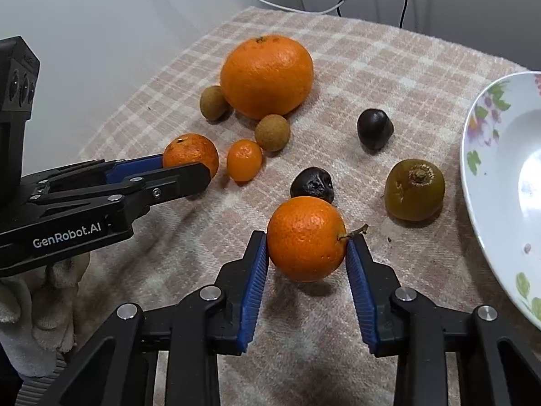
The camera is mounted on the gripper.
What's the minimum gripper opening that fits around the large orange near column 265, row 76? Tell me briefly. 7.1 cm wide.
Range to the green fruit near column 414, row 183? Answer in a sentence. That's 12.8 cm.
How far off is the large orange near column 265, row 76 from whoever took this picture? Tell me briefly. Looks like 18.3 cm.
